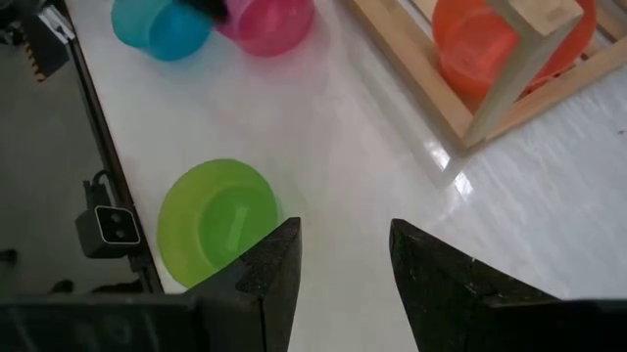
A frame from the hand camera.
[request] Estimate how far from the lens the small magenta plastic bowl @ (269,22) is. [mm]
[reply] ~350 millimetres
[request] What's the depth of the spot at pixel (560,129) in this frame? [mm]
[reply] ~274 millimetres
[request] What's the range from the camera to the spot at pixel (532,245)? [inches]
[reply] ~10.2 inches
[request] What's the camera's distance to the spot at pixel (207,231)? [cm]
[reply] ~33.7 centimetres
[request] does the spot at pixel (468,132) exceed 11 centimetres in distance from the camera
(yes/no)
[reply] yes
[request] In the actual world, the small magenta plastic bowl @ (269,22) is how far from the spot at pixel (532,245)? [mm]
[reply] ~336 millimetres
